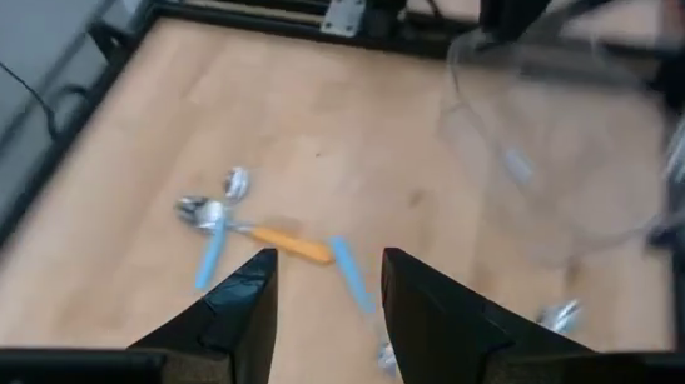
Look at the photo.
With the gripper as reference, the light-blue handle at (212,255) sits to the left.
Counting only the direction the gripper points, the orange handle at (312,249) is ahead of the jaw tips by 0.31 m.
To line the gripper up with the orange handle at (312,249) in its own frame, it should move 0.02 m to the right and 0.15 m down.
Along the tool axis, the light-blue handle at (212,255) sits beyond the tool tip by 0.32 m.
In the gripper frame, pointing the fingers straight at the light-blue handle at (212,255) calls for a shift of 0.10 m to the left and 0.16 m down.
